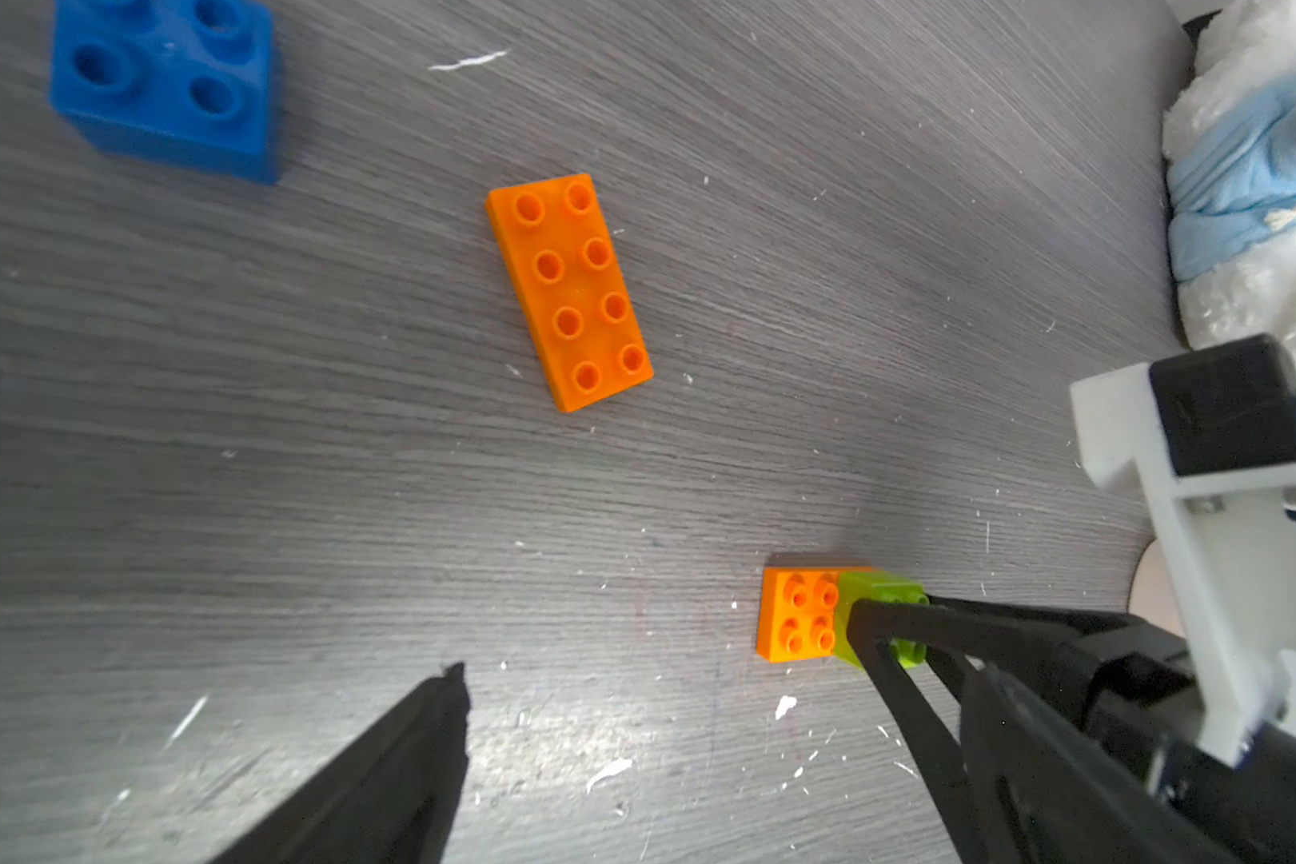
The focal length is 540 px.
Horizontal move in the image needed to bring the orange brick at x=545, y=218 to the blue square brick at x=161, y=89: left.
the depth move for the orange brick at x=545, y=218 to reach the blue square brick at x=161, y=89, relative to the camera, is closer
